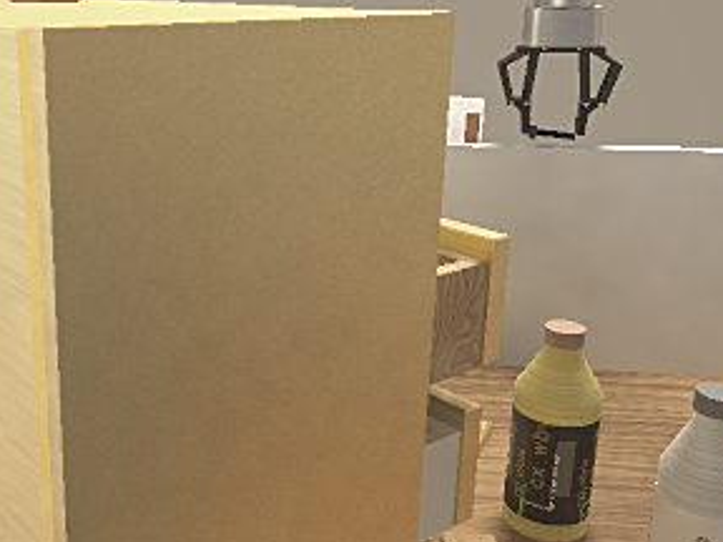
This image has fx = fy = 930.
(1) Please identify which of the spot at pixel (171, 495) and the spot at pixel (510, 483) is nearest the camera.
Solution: the spot at pixel (171, 495)
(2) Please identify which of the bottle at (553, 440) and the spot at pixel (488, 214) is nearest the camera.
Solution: the bottle at (553, 440)
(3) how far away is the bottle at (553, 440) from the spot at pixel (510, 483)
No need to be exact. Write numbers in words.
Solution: sixty-one millimetres
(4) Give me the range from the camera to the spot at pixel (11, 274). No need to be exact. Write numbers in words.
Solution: two hundred sixty-one millimetres
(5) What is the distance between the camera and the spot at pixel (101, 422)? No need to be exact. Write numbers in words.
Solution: two hundred seventy-two millimetres
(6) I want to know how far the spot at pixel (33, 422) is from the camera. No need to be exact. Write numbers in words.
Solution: two hundred sixty-eight millimetres
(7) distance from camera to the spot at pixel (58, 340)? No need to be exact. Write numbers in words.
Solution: two hundred fifty-four millimetres
